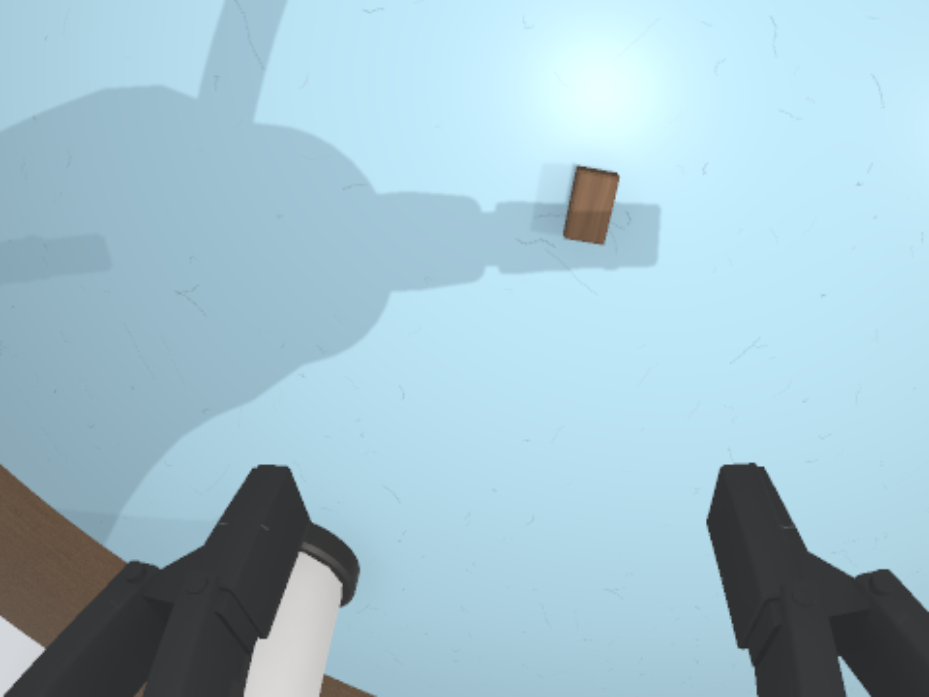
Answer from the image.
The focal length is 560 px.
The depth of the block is 9 inches.
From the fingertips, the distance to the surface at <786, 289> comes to 8 inches.
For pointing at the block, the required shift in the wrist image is up.
